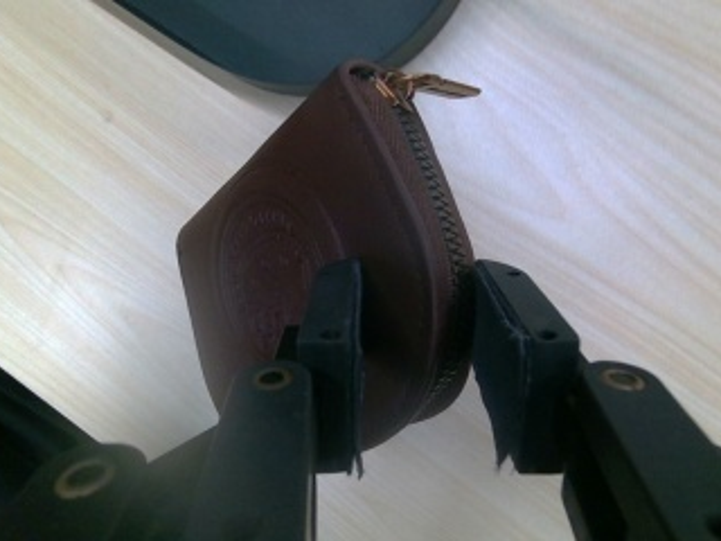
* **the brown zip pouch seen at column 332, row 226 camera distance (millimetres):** 115
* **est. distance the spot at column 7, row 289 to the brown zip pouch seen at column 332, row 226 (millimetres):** 236
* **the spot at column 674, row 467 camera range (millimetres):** 52
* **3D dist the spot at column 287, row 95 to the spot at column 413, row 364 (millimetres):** 165
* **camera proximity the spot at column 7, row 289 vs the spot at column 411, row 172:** spot at column 411, row 172
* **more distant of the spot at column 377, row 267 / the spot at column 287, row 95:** spot at column 287, row 95
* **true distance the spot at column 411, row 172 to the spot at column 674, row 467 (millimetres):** 68
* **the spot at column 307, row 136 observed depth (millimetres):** 114
